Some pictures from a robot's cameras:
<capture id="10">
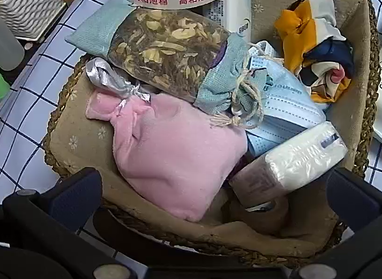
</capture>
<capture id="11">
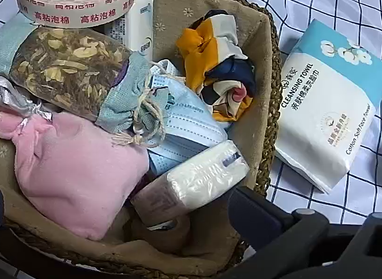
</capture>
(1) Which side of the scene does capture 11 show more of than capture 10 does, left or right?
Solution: right
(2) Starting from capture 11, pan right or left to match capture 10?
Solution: left
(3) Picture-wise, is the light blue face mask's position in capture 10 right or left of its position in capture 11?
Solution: right
